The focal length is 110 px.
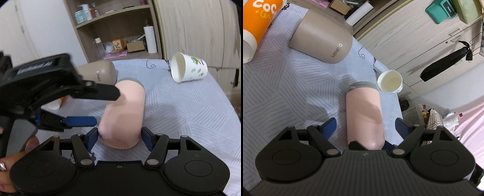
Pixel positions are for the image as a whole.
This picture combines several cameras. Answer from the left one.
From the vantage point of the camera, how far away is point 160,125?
176mm

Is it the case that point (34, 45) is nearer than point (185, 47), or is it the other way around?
point (185, 47)

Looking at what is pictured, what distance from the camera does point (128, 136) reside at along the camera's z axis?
0.120 metres

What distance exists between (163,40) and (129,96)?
0.514 m

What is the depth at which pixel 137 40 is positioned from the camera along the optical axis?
2.294 ft

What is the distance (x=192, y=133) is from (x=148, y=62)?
0.275m

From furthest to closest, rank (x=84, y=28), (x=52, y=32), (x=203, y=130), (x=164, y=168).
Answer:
1. (x=52, y=32)
2. (x=84, y=28)
3. (x=203, y=130)
4. (x=164, y=168)

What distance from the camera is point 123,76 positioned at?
320 mm

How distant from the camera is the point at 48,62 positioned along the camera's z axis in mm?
66

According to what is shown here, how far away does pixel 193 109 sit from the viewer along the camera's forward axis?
0.179m

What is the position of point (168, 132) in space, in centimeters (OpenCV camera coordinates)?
(7.7, 4.5, 16.3)

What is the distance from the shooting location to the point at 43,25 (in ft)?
2.639

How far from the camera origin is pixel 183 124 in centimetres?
16.4

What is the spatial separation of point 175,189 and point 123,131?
8.9cm

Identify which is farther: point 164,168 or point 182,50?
point 182,50

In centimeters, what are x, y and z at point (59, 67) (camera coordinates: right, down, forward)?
(-4.3, -2.6, 6.8)

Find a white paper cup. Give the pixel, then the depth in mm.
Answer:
(188, 69), 196 mm

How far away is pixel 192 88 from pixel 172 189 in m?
0.244
